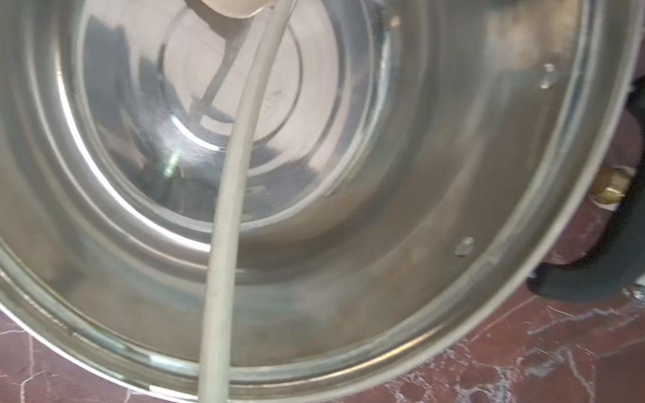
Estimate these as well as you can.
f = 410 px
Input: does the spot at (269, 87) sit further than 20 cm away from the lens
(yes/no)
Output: yes
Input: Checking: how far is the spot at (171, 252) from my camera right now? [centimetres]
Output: 21.9 cm
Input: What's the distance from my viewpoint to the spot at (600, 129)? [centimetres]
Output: 18.5 cm
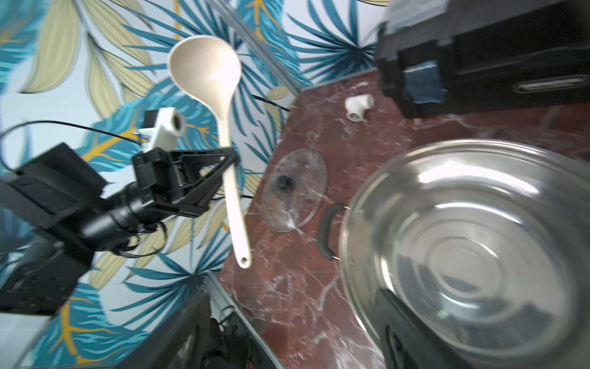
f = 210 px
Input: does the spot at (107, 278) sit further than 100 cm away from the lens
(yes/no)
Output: no
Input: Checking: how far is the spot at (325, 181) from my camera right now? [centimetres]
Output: 54.0 cm
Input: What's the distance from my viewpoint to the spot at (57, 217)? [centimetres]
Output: 22.2 cm
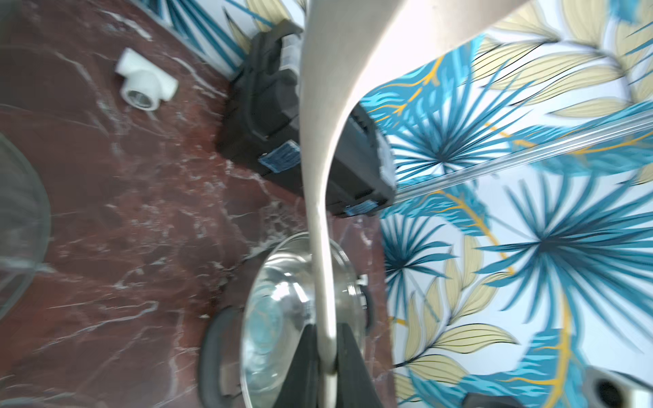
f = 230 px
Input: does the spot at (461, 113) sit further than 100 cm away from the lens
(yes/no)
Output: no
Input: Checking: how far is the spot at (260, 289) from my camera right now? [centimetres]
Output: 40.2 cm
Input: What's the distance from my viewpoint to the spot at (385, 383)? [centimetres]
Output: 66.1 cm
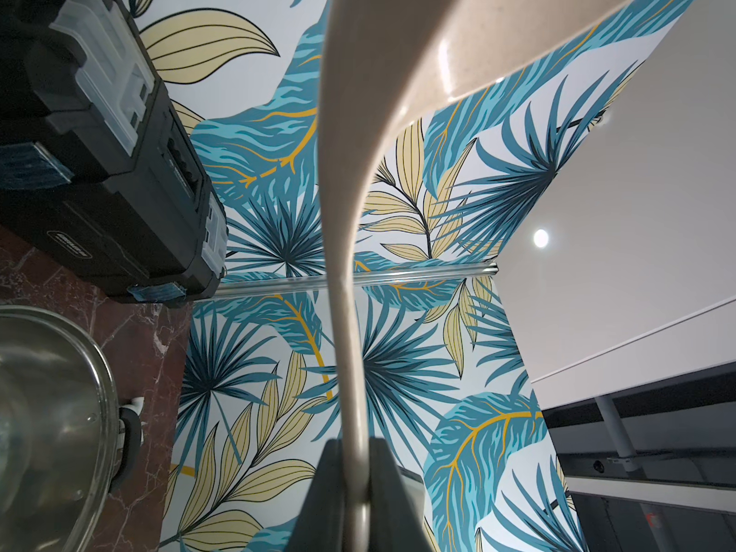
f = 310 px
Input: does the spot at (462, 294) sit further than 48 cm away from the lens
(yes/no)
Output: yes
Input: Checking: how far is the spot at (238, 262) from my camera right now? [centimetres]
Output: 85.5 cm
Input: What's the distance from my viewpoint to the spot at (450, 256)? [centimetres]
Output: 98.5 cm
